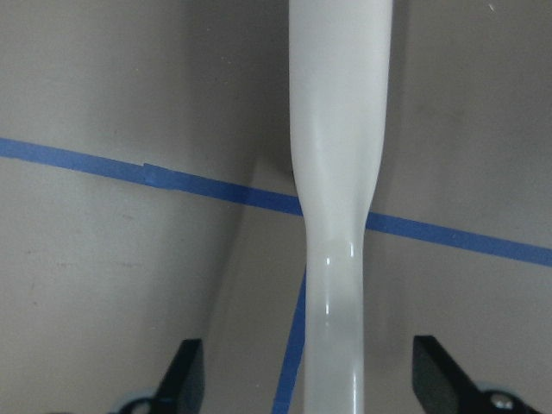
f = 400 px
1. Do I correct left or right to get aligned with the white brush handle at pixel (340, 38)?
Right.
